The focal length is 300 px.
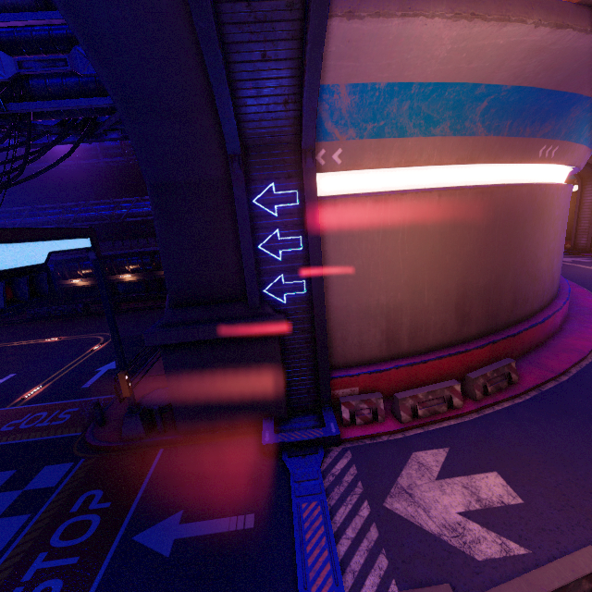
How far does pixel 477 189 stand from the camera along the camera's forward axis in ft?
36.7

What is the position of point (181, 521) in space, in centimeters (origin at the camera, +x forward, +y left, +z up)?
(746, 288, -568)

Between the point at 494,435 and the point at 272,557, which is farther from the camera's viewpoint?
the point at 494,435

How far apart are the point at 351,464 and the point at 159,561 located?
5204 mm

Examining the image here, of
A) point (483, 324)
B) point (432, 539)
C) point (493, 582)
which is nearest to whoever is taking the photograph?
point (493, 582)

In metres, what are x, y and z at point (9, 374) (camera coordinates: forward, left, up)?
(17.17, 16.61, -4.53)

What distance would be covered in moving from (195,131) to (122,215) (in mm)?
25803

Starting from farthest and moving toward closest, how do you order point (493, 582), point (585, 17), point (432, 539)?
point (585, 17) → point (432, 539) → point (493, 582)

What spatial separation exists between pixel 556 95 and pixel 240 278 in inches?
474

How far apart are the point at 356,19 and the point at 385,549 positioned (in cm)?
1131

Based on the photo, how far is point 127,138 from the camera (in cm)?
1153

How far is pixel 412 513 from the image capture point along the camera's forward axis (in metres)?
7.13

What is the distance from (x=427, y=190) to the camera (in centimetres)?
1058

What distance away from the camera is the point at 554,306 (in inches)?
629

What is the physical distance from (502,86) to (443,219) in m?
4.11

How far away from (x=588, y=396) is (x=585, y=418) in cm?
159

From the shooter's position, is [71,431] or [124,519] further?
[71,431]

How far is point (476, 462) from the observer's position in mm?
8414

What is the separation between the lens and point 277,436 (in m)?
9.52

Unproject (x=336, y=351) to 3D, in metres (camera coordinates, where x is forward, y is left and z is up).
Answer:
(11.28, -1.53, -2.13)

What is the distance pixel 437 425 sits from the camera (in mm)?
9992

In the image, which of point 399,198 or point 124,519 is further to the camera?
point 399,198

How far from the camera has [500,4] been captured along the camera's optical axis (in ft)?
21.6
